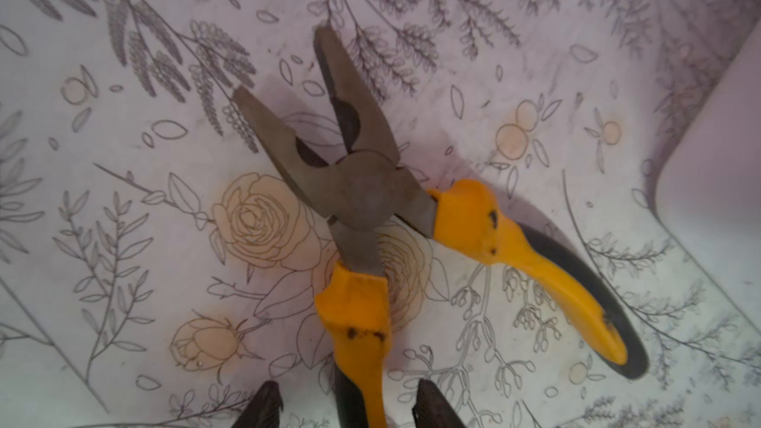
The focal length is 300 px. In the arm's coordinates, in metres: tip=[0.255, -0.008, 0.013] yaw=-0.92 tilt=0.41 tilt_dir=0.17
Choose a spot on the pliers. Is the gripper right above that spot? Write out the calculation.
Pliers: at (363, 197)
Going straight down, the gripper lands at: (347, 399)
Gap right in the image ≈ 0.003 m
Gap up in the image ≈ 0.060 m
Image right, in the arm's axes = (cos(yaw), sin(yaw)) = (cos(-0.92), sin(-0.92)) = (0.606, -0.796)
Image up, in the arm's axes = (-sin(yaw), cos(yaw)) = (0.796, 0.606)
Move = gap right × image right + gap up × image up = 0.003 × (0.606, -0.796) + 0.060 × (0.796, 0.606) = (0.050, 0.034) m
New position = tip + move = (0.255, -0.008) + (0.050, 0.034) = (0.305, 0.026) m
Distance to move = √(0.050² + 0.034²) = 0.060 m
Lined up (within 0.02 m)? 0.060 ≥ 0.02, so no
